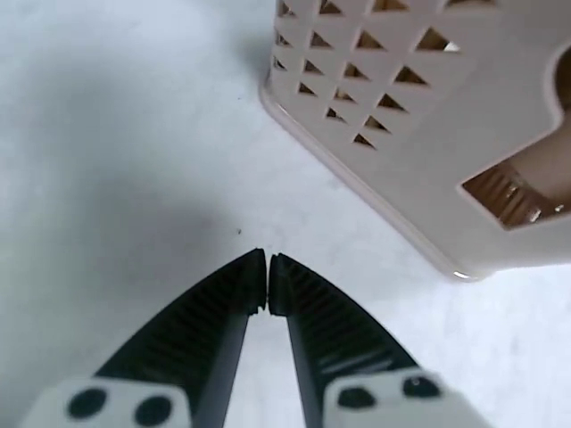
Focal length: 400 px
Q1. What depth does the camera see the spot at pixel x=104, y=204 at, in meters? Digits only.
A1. 0.178

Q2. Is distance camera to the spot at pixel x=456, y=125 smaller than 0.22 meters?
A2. Yes

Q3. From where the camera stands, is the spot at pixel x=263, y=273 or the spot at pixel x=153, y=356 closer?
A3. spot at pixel x=153, y=356

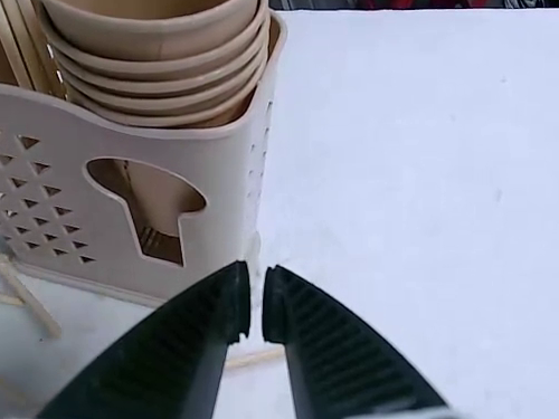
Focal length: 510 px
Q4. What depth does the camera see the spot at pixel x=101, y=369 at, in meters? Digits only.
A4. 0.097

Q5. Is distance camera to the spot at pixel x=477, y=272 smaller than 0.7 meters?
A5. Yes

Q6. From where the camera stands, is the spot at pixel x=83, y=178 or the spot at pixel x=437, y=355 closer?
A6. spot at pixel x=83, y=178

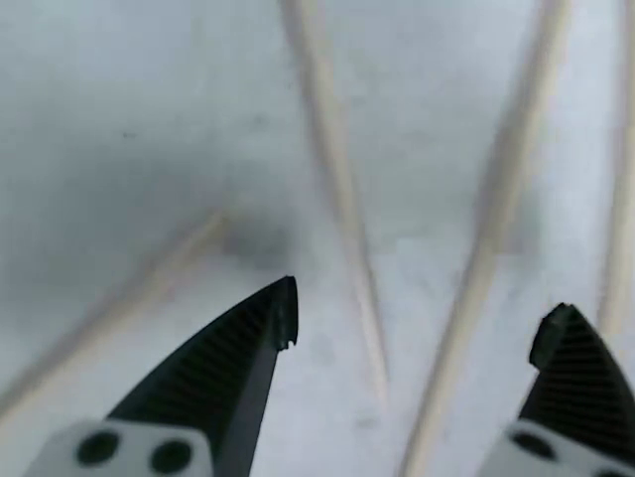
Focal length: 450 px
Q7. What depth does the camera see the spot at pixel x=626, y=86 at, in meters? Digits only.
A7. 0.131

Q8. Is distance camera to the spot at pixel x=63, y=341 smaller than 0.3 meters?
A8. Yes

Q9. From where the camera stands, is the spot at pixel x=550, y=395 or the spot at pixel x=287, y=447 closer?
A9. spot at pixel x=550, y=395

